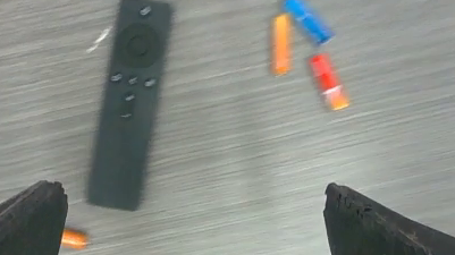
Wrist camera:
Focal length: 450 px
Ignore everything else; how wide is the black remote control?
My estimate is 3.7 cm.
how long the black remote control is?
Best guess, 14.9 cm.
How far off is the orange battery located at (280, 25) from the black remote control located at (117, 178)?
15.8 cm or so.
